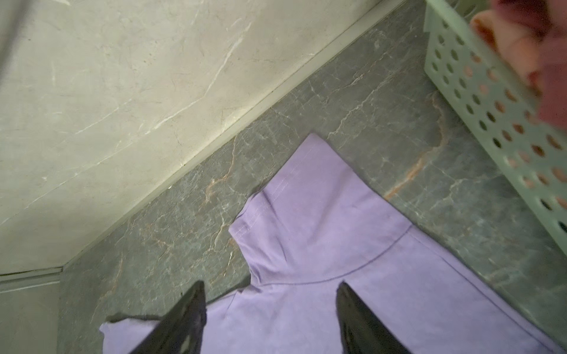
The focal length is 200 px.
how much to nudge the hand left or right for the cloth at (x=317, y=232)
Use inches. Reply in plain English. Taken left-right from the claw, the cloth at (x=317, y=232) is located 2.1 inches right.
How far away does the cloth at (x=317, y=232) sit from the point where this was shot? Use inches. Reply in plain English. The depth of the cloth at (x=317, y=232) is 8.6 inches.
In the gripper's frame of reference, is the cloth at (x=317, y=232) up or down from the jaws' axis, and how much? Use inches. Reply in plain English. For the arm to point straight at the cloth at (x=317, y=232), its up/down shift in the end effector's frame is 2.4 inches down.
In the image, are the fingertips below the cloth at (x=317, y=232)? Yes.
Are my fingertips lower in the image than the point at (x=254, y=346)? No.
